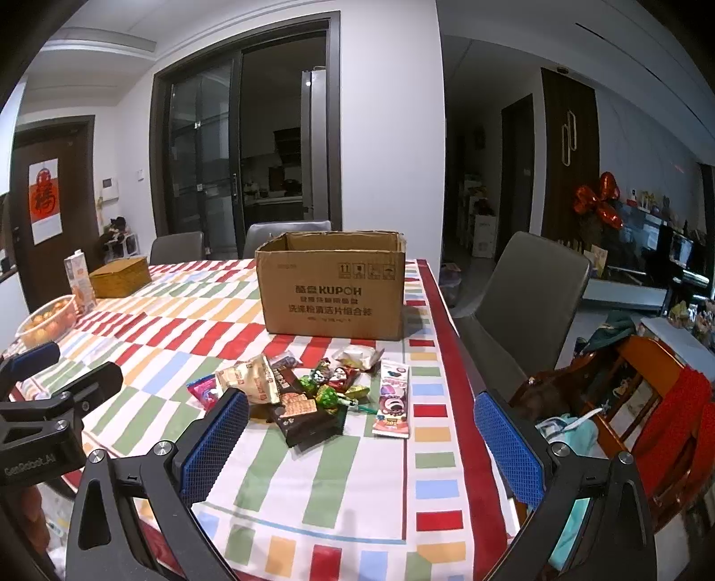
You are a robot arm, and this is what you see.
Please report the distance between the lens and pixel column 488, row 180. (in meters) ~3.320m
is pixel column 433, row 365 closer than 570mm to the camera Yes
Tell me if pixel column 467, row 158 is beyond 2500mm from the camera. Yes
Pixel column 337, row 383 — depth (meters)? ~0.329m
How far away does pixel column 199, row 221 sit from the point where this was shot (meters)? ~1.787m
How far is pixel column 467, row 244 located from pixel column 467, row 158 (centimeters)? ~145.7cm
